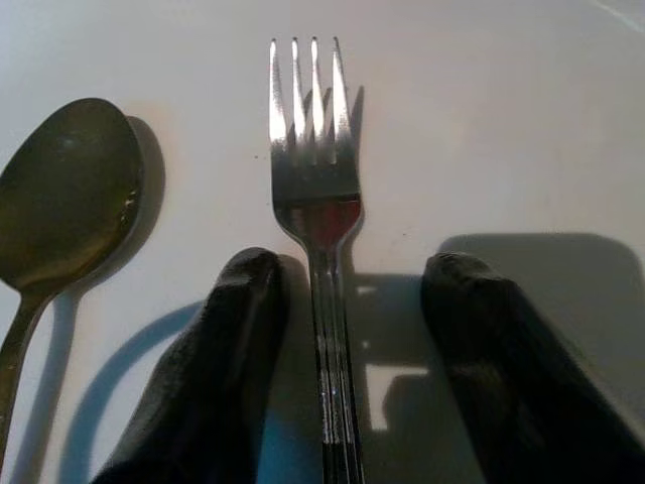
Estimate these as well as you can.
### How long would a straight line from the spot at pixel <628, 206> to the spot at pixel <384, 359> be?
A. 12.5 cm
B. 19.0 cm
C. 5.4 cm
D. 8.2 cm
D

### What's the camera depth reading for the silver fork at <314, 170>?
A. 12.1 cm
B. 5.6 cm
A

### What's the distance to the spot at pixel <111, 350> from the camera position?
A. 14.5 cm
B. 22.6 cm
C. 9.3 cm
C

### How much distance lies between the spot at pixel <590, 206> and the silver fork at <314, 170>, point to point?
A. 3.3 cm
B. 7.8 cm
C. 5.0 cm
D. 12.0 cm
B

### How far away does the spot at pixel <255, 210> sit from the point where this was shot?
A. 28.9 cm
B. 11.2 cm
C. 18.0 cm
B

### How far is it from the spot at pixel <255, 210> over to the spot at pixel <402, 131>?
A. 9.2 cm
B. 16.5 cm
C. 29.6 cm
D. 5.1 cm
D

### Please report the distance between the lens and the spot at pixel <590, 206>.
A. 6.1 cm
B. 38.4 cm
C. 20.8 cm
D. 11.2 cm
D

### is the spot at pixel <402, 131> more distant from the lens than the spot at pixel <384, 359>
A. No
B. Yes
B

